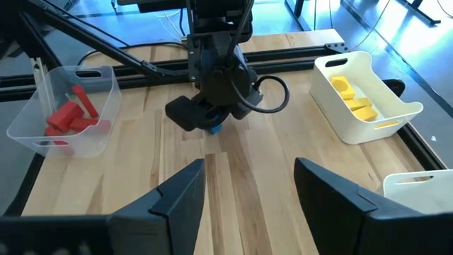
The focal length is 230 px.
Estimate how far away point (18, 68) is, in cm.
212.2
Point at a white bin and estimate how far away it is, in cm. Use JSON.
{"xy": [356, 131], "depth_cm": 43.2}
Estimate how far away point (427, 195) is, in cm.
38.3
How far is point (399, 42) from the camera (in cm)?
236.2
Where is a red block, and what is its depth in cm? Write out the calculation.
Pixel: (69, 112)
Edges: (54, 128), (77, 105)
Span in pixels = sqrt((77 - 54)^2 + (128 - 105)^2) = 33 px
Actual span ≈ 6.4 cm
Distance = focal length * actual span / span in pixels = 230 * 6.4 / 33 = 44.6 cm
